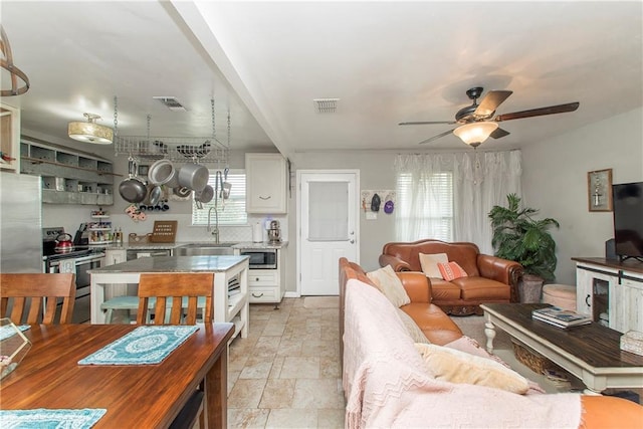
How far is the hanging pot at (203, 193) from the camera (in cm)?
302.0
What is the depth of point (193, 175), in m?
2.512
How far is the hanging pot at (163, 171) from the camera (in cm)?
252.1
